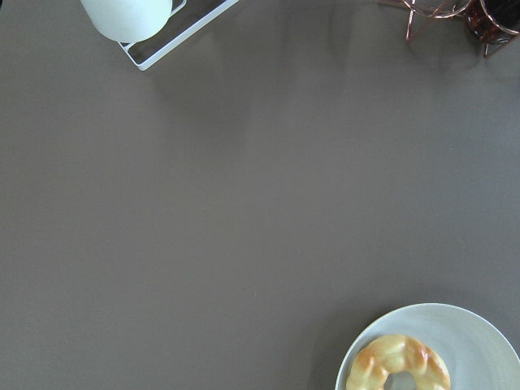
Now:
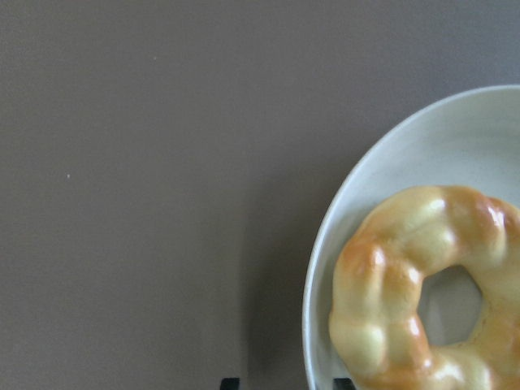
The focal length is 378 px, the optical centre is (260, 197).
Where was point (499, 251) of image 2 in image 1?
[422, 371]
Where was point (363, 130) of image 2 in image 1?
[380, 299]
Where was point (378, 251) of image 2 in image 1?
[372, 359]
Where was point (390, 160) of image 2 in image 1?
[387, 320]
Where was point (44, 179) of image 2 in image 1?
[245, 293]
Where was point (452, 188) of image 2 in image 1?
[410, 340]
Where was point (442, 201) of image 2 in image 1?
[403, 345]
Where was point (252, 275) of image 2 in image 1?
[318, 351]
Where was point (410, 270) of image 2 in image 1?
[383, 370]
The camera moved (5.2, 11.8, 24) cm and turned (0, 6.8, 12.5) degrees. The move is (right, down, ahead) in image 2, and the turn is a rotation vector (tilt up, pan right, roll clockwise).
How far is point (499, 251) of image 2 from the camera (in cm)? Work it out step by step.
In image 1: (422, 371)
Lens distortion: small
Without the rotation = (422, 371) rotated by (0, -6.8, -12.5) degrees = (403, 330)
Shift in x = 403 - 499 = -96 px
Pixels from centre = 403 - 260 = 143 px
Depth = (focal length × move right - pixels from centre × move ahead) / shift = (378 × 5.2 - 143 × 24) / (-96) = (1965.6 - 3432) / (-96) = -1466.4 / (-96) = 15.3 cm
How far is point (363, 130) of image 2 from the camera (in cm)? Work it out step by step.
In image 1: (380, 299)
Lens distortion: small
Without the rotation = (380, 299) rotated by (0, -6.8, -12.5) degrees = (351, 273)
Shift in y = 273 - 130 = 143 px
Pixels from centre = 273 - 197 = 76 px
Depth = (focal length × move down - pixels from centre × move ahead) / shift = (378 × 11.8 - 76 × 24) / 143 = (4460.4 - 1824) / 143 = 2636.4 / 143 = 18.4 cm
